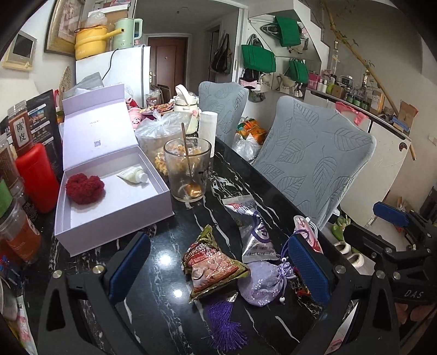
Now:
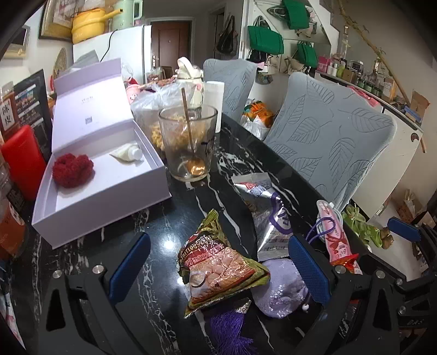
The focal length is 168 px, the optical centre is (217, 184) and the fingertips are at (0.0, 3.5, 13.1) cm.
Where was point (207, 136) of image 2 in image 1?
[203, 165]
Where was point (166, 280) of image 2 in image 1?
[172, 278]
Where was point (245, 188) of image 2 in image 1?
[233, 208]
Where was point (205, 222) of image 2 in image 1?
[202, 234]
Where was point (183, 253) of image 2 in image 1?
[186, 256]
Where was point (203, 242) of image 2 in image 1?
[201, 248]
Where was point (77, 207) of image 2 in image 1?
[95, 222]
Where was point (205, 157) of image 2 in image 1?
[201, 183]
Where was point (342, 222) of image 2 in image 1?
[317, 233]
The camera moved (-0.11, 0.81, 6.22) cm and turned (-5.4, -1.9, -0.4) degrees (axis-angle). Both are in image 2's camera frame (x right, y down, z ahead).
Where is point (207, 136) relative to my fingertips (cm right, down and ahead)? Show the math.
Same point in image 1: (203, 165)
Lens distortion: too large to triangulate
Depth by eye ≈ 22.3 cm
Right of the camera ≈ -1.4 cm
Down from the camera ≈ -6.7 cm
Offset = (right, down, depth) − fingertips = (-1.4, -6.7, 22.3) − (0.0, 3.5, 13.1) = (-1.4, -10.2, 9.2) cm
Is that point where the fingertips would close? no
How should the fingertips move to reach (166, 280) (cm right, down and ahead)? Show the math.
Same point in image 1: (172, 278)
Lens distortion: too large to triangulate
Depth by eye ≈ 15.7 cm
Right of the camera ≈ -5.6 cm
Down from the camera ≈ 10.5 cm
Offset = (right, down, depth) − fingertips = (-5.6, 10.5, 15.7) − (0.0, 3.5, 13.1) = (-5.6, 7.0, 2.6) cm
Is that point where the fingertips would close? no
